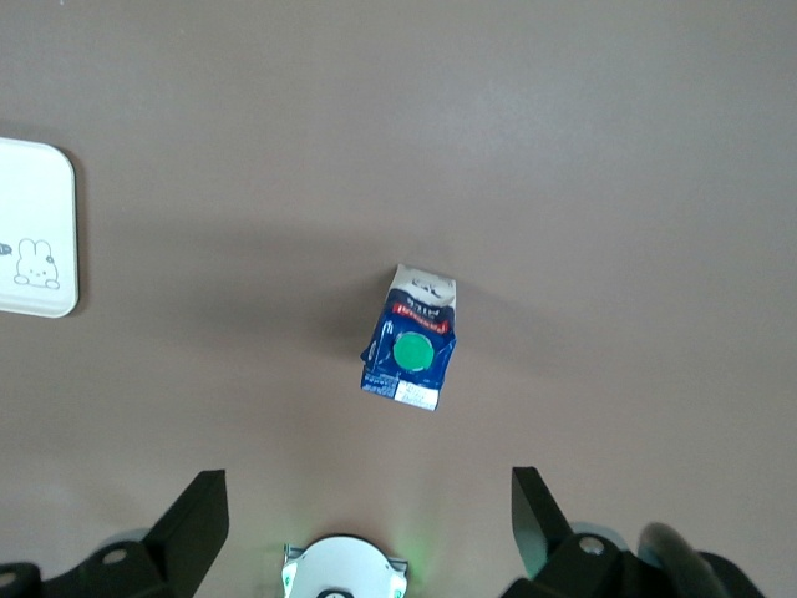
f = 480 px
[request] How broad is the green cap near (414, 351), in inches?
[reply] The green cap near (414, 351) is approximately 1.4 inches in width.
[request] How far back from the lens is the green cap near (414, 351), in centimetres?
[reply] Seen from the camera, the green cap near (414, 351) lies at a depth of 41.5 centimetres.
